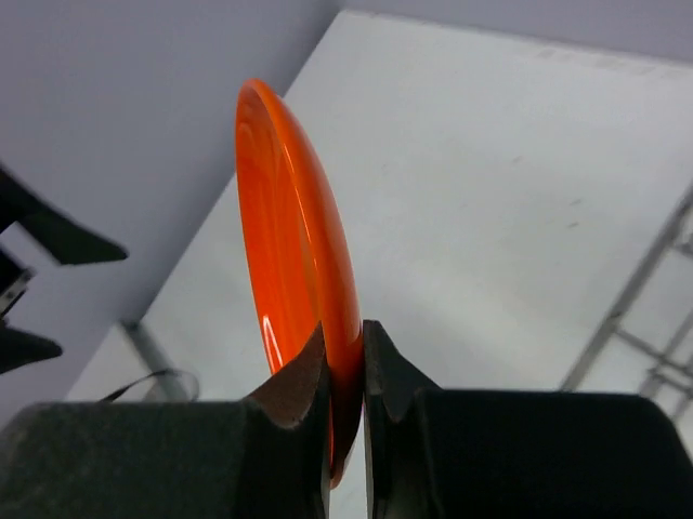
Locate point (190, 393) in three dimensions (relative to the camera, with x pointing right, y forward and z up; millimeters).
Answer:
(-258, 674, -208)

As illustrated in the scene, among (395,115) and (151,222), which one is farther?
(151,222)

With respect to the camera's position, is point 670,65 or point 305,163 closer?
point 305,163

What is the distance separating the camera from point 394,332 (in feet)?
1.718

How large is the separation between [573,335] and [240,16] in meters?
0.697

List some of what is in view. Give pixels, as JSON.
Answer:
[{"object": "plate", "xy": [298, 261]}]

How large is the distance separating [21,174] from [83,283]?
216mm

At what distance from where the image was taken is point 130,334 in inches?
31.36

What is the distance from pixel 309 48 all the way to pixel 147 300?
590 millimetres

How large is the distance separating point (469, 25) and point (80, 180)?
2.109 ft

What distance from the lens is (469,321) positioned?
0.481 metres

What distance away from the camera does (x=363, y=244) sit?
589 millimetres

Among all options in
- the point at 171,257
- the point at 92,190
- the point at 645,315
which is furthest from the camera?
the point at 171,257

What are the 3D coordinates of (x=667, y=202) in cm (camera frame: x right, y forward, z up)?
(31.1, 41.5, 5.9)

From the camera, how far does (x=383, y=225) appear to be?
1.906ft

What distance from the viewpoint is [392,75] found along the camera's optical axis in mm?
661

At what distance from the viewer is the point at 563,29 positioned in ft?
1.676

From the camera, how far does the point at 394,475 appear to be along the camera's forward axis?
0.053 meters
